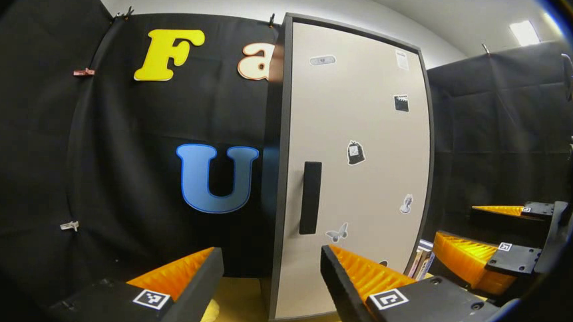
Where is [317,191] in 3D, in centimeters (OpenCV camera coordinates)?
(5.7, 6.6, 38.9)

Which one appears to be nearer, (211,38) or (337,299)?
(337,299)

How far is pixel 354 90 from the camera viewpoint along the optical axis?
418 millimetres

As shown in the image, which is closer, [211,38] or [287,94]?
[287,94]

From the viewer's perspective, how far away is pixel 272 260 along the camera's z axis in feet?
1.279

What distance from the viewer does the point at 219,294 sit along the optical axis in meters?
0.662

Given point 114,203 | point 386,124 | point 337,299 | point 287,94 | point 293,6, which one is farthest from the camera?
point 293,6

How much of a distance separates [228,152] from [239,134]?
0.307 ft

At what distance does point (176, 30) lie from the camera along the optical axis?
0.710 m

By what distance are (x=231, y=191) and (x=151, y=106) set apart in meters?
0.513

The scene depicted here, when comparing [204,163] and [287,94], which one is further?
[204,163]

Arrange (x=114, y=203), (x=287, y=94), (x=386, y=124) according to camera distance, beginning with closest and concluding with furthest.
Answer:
(x=287, y=94) < (x=386, y=124) < (x=114, y=203)

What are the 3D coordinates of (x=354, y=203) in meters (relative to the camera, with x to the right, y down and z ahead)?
(0.142, 0.101, 0.422)

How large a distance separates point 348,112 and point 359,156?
0.104 meters

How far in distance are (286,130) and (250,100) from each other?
536mm

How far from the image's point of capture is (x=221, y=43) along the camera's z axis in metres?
0.796

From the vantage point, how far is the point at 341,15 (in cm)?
108.9

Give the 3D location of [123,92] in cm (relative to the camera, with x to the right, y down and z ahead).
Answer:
(-67.4, -31.7, 64.9)

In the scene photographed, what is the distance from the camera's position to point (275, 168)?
40.5 cm

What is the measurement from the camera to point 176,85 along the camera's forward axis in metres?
0.732

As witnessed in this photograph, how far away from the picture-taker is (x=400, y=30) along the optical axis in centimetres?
130.0

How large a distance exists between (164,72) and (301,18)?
0.632m

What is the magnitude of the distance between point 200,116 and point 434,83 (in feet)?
4.966
